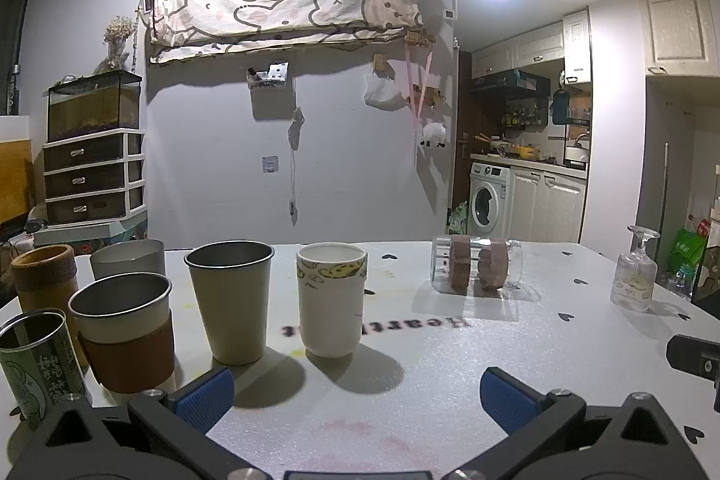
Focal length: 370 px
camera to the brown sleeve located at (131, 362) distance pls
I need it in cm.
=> 21.3 cm.
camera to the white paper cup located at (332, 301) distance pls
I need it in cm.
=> 31.5 cm.
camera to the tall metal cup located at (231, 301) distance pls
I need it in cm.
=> 29.6 cm.
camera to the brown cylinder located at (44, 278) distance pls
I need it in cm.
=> 24.2 cm.
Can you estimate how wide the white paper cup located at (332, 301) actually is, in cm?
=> 5.7 cm.
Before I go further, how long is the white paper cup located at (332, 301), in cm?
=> 10.8 cm.
